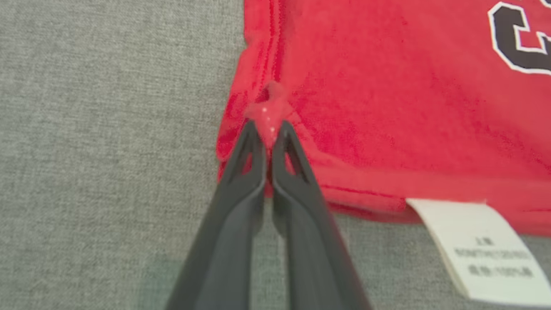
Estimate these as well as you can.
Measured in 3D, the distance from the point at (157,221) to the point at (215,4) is 4 in.
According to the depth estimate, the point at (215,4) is 6 in from the camera.
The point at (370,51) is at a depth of 6 in.
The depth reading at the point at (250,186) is 3 in.
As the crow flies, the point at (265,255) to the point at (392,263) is 2 in.
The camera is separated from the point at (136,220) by 5 in.
